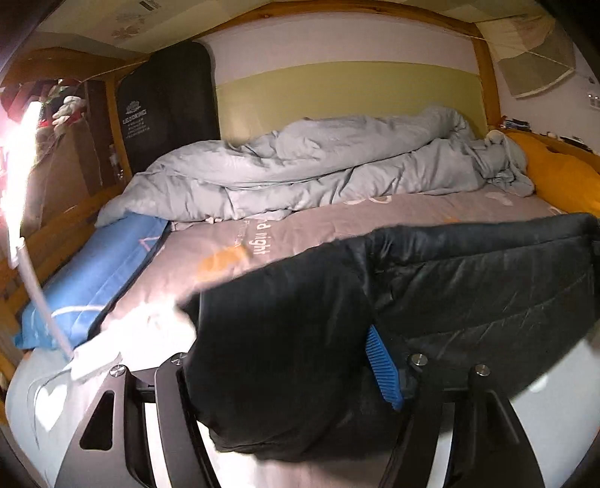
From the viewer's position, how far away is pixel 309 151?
0.660m

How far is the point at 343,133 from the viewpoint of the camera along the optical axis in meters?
0.661

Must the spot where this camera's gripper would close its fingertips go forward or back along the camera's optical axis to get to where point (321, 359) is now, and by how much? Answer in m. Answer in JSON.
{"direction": "back", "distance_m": 0.033}

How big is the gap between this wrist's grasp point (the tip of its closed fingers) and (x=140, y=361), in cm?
31.7

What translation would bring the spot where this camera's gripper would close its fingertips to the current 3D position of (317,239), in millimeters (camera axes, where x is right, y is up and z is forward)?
(40, 67, 415)

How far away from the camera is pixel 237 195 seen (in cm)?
69.8

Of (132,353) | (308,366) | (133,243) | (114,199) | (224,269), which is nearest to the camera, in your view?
(308,366)

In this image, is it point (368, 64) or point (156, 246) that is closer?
point (156, 246)

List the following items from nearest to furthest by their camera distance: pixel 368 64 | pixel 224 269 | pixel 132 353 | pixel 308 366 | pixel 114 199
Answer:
pixel 308 366, pixel 132 353, pixel 224 269, pixel 114 199, pixel 368 64

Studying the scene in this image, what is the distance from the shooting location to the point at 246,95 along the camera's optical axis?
851 millimetres

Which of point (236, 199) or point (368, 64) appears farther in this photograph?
point (368, 64)

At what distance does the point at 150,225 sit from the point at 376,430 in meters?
0.810

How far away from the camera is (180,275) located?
49.4cm

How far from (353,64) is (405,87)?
27.8cm

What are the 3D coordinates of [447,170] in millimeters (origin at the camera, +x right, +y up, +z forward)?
(496, 278, 626)

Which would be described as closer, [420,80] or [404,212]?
[404,212]

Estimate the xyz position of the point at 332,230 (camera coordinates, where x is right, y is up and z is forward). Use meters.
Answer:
(0.081, 0.058, 0.575)

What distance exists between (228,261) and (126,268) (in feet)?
1.001

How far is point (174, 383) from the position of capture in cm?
6.1

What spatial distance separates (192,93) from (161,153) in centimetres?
32.1

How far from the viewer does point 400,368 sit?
6.9cm

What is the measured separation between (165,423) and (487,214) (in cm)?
73.1

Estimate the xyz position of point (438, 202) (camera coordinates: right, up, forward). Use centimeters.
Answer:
(41.2, 15.2, 58.8)

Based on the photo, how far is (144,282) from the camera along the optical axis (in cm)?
49.4

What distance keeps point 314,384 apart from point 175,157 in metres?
0.859

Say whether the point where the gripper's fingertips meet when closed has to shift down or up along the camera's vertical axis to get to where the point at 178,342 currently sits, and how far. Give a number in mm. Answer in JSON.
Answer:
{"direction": "down", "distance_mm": 105}

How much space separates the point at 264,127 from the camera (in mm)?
927
